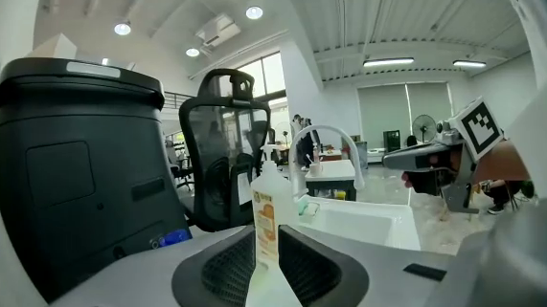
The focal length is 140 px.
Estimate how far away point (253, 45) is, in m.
4.695
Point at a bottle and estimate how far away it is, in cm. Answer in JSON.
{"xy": [274, 208], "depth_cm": 32.3}
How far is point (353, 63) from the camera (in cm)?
312.7
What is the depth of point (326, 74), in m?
3.831
